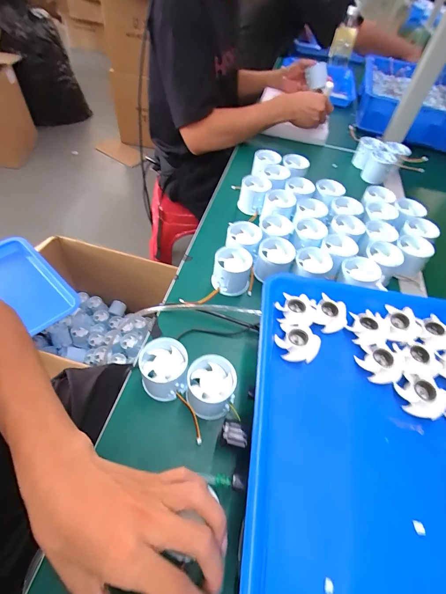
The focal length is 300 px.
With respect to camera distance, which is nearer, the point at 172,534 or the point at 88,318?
the point at 172,534

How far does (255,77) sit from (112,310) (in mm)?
898

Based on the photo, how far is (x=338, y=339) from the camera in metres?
0.336

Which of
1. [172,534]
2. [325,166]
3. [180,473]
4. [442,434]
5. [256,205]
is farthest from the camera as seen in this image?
[325,166]

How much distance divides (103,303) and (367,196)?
0.925 metres

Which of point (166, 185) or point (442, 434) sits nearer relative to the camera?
point (442, 434)

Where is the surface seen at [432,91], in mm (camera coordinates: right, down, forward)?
(691, -676, 990)

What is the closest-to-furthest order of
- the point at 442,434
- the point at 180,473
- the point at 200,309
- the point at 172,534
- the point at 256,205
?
the point at 172,534
the point at 180,473
the point at 442,434
the point at 200,309
the point at 256,205

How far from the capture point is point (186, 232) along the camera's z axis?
109.8 centimetres

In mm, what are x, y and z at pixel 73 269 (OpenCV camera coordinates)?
(-520, -96, 1048)

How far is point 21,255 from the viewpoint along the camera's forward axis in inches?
33.30

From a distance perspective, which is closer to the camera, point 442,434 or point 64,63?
point 442,434

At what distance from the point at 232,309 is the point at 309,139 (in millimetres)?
600

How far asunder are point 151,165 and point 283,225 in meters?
0.730

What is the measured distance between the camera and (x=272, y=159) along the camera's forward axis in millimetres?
622

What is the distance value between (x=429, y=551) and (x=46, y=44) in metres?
3.009

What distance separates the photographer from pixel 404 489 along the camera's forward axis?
0.263 meters

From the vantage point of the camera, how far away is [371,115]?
842 millimetres

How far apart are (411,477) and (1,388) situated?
380mm

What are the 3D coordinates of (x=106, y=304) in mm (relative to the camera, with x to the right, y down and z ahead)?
(-435, 27, 1122)

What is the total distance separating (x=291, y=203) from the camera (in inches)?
21.18

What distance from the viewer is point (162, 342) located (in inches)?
13.38

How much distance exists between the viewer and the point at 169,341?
33.9 centimetres
